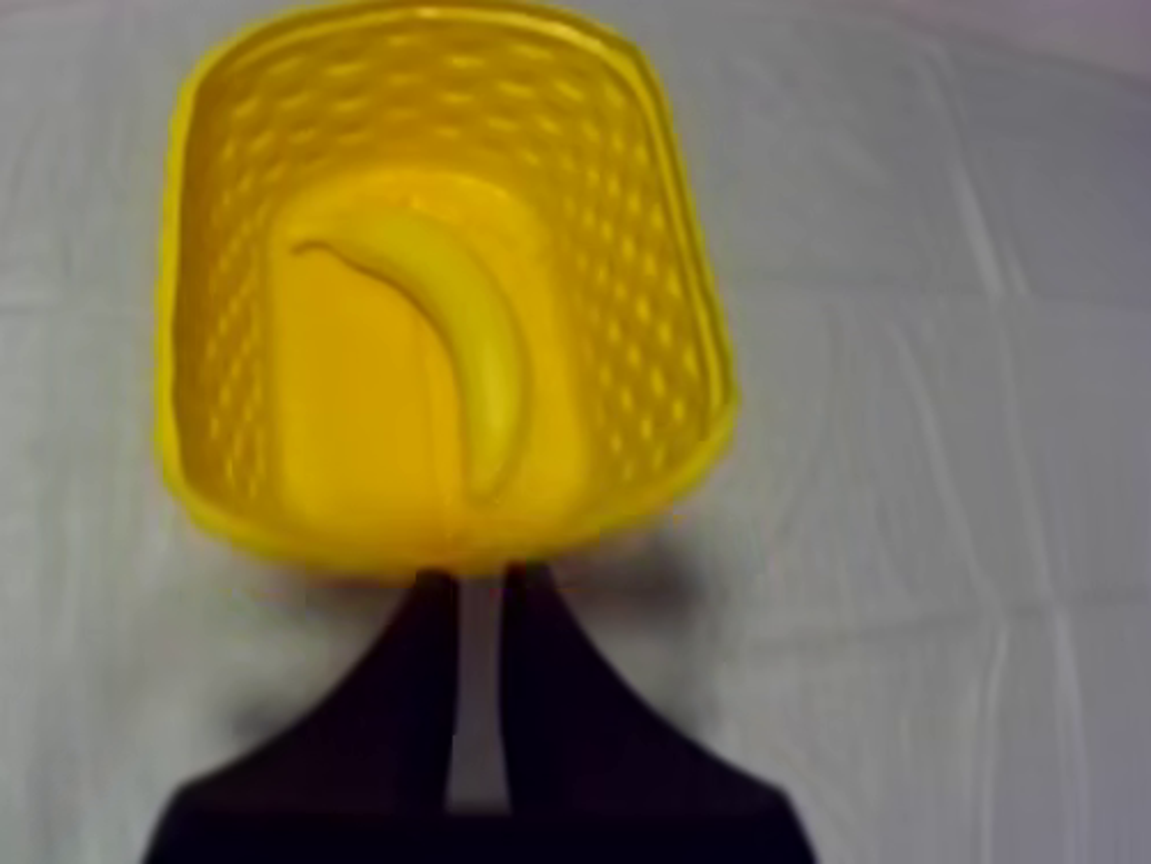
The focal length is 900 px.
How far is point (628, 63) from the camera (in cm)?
32.2
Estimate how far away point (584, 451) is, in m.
0.37
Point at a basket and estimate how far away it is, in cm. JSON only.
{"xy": [465, 111], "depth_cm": 37.0}
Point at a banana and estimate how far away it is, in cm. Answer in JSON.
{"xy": [396, 244], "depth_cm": 38.9}
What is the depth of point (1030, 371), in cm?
42.2
